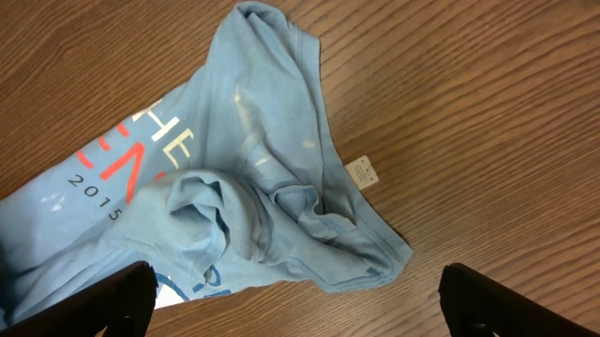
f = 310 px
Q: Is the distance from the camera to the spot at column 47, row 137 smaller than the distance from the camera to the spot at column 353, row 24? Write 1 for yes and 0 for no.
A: 0
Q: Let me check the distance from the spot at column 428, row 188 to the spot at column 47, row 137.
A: My estimate is 36.4 centimeters.
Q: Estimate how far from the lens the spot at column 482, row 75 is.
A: Close to 24.4 centimeters.
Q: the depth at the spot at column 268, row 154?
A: Around 26.0 centimeters.
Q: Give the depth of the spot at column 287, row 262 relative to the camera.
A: The depth is 26.9 centimeters.
